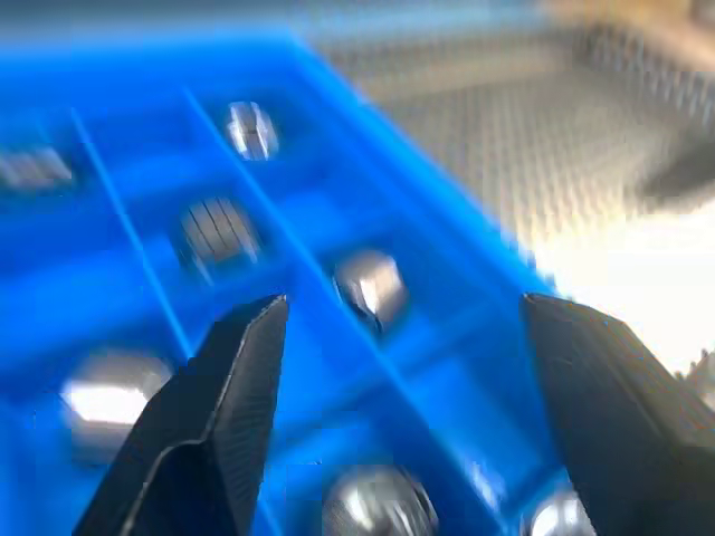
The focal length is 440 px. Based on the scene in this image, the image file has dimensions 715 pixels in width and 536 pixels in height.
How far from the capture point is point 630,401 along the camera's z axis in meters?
0.064

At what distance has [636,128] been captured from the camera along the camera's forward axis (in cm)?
39.1

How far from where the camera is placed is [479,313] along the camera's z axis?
0.559 ft

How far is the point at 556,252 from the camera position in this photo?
0.254m

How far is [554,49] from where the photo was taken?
454 millimetres

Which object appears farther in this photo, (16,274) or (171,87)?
(171,87)

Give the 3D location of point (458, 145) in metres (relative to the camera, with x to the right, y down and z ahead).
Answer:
(0.071, -0.088, 0.314)

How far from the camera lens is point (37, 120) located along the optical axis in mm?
188

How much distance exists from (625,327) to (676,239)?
0.264 meters

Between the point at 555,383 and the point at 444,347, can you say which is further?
the point at 444,347

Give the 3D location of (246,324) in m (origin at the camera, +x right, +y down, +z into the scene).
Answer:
(-0.021, 0.010, 0.080)

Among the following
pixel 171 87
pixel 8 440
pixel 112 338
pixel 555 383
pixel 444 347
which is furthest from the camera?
pixel 171 87

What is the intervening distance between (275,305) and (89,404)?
72mm

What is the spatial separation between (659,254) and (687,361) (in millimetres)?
84

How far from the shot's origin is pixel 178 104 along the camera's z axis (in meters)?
0.217

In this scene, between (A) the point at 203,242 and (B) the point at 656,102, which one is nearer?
(A) the point at 203,242

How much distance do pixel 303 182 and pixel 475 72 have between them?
26.1 centimetres

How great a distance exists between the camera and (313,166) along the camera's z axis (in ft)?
0.720

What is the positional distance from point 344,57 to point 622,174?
23.1cm

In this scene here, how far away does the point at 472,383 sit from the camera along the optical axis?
172 millimetres

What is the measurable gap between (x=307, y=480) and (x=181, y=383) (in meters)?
0.087

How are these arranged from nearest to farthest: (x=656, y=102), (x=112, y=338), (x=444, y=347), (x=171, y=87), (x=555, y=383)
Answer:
(x=555, y=383) < (x=112, y=338) < (x=444, y=347) < (x=171, y=87) < (x=656, y=102)

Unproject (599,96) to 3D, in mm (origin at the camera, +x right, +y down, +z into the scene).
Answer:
(234, -169, 426)
